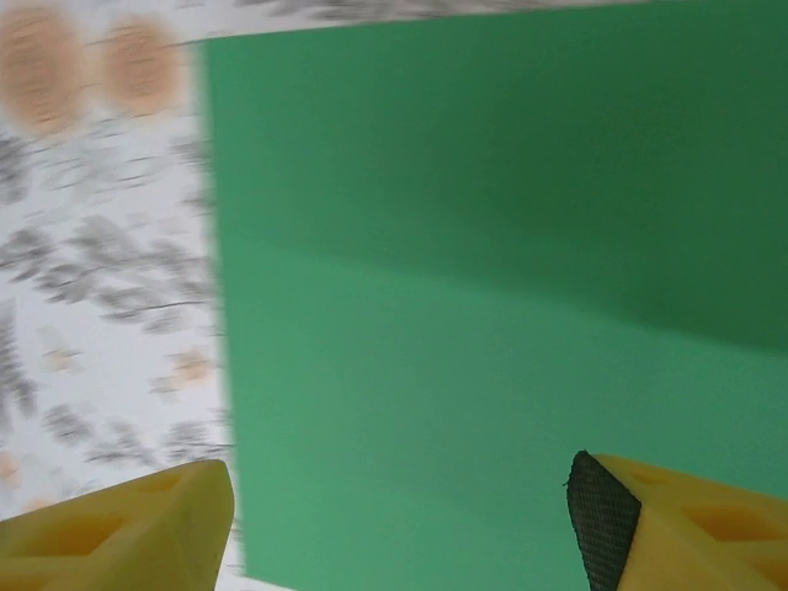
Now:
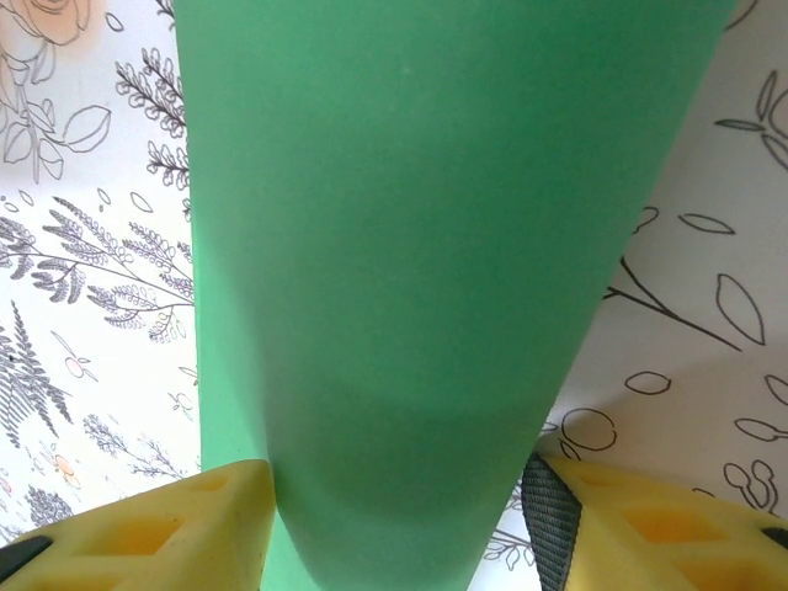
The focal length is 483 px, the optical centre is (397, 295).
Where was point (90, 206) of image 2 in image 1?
[120, 228]
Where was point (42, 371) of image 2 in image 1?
[16, 365]
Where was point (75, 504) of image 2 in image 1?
[8, 505]
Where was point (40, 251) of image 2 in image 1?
[57, 260]
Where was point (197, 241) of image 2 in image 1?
[214, 257]
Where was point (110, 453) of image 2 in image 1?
[70, 442]
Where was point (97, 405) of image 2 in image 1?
[74, 395]
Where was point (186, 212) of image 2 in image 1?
[204, 238]
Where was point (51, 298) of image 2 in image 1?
[54, 299]
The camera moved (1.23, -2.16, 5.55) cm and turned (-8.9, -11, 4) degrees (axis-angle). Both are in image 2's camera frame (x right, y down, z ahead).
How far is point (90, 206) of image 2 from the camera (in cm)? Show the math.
Same point in image 1: (120, 228)
Lens distortion: small
With the camera's turn undone = (120, 228) rotated by (8.9, 11, -4) degrees = (220, 174)
Shift in x = 220 - 90 = 130 px
Pixels from centre = 220 - 397 = -177 px
Depth = (focal length * move right - pixels from centre * move ahead) / shift = (483 * 1.23 - (-177) * 5.55) / 130 = (594.09 - (-982.35)) / 130 = 1576.44 / 130 = 12.1 cm
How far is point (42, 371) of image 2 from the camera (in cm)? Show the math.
Same point in image 1: (16, 365)
Lens distortion: small
With the camera's turn undone = (16, 365) rotated by (8.9, 11, -4) degrees = (154, 306)
Shift in x = 154 - 42 = 112 px
Pixels from centre = 154 - 397 = -243 px
Depth = (focal length * move right - pixels from centre * move ahead) / shift = (483 * 1.23 - (-243) * 5.55) / 112 = (594.09 - (-1348.65)) / 112 = 1942.74 / 112 = 17.3 cm
